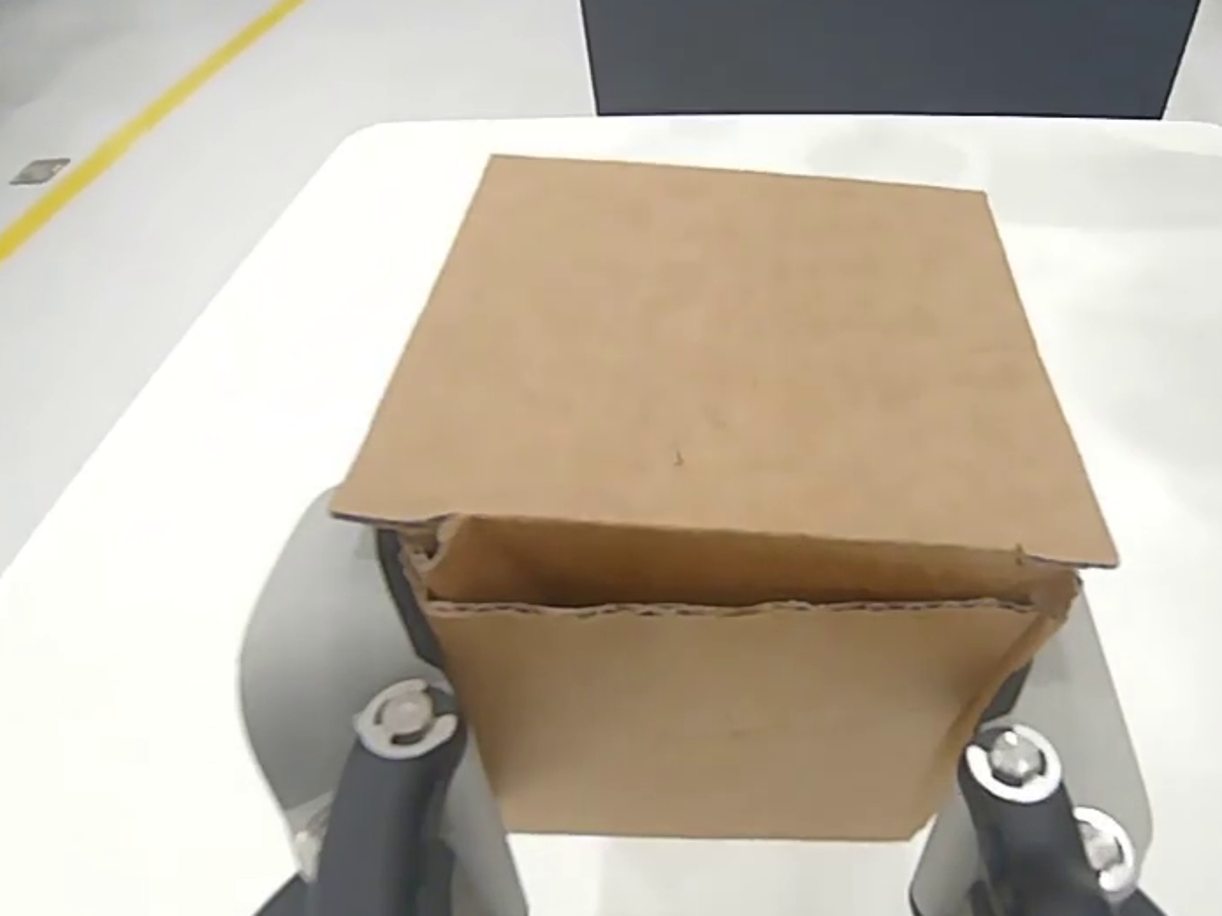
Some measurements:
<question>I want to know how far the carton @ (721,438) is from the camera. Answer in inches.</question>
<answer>3.7 inches</answer>
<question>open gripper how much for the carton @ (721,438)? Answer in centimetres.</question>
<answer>8.1 centimetres</answer>
